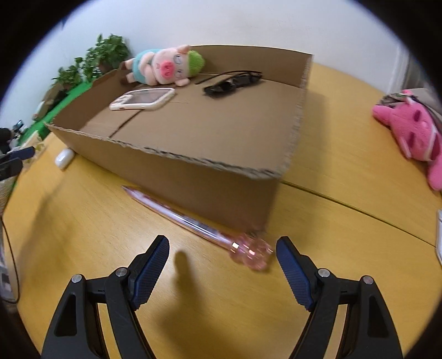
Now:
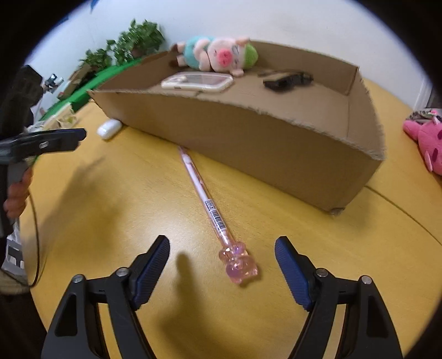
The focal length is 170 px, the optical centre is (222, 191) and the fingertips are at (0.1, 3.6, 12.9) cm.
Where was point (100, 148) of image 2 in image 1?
[57, 177]
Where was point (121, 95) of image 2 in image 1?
[66, 132]
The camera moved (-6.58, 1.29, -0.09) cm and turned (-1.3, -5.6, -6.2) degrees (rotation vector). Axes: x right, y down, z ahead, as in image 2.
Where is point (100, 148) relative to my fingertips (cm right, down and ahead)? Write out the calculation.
Match in image 1: (57, 177)
Lens distortion: too large to triangulate
Depth by eye ~ 22.9 cm
Right of the camera ~ -20.9 cm
Down from the camera ~ -7.4 cm
From the fingertips = (right, down, depth) - fingertips = (-20.9, -7.4, 22.9) - (0.1, 3.6, 12.9) = (-21.0, -11.0, 10.0) cm
Would closing now pinch that exact spot? no
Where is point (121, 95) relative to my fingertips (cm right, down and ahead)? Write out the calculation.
Match in image 1: (66, 132)
Lens distortion: too large to triangulate
Depth by eye ~ 15.9 cm
Right of the camera ~ -12.5 cm
Down from the camera ~ -12.0 cm
From the fingertips = (right, down, depth) - fingertips = (-12.5, -12.0, 15.9) - (0.1, 3.6, 12.9) = (-12.6, -15.6, 3.0) cm
Would closing now pinch that exact spot? no
